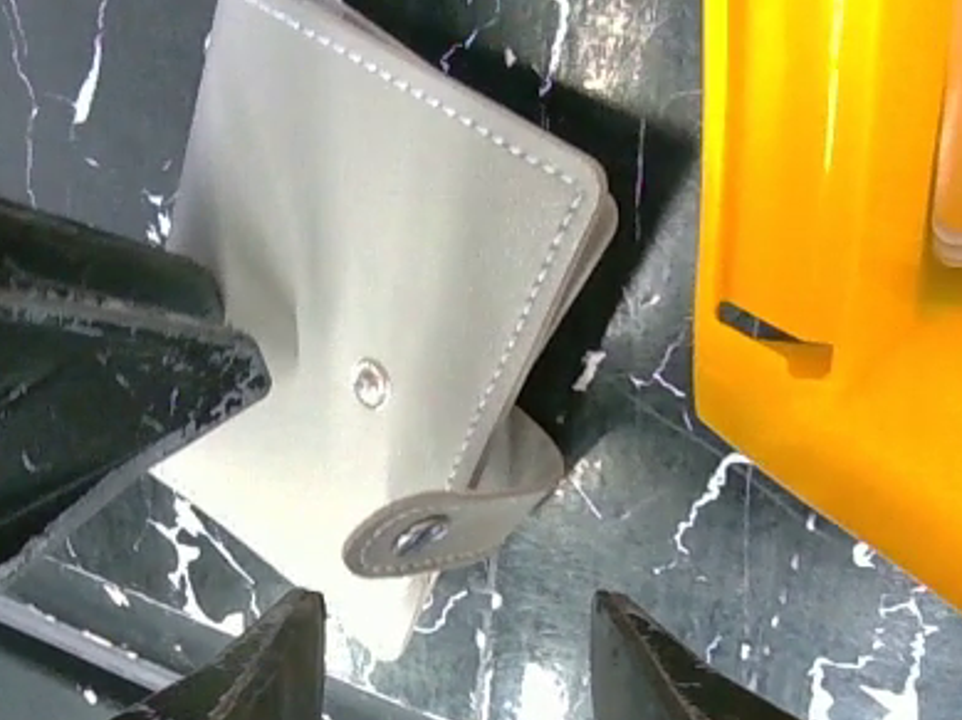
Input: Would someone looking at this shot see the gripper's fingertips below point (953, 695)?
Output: No.
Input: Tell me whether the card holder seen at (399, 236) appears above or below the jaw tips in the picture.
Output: In the picture, the card holder seen at (399, 236) is above the jaw tips.
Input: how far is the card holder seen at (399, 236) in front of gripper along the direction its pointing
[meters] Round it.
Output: Looks like 0.05 m.
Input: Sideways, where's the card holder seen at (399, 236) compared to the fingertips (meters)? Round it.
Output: Roughly 0.01 m left.
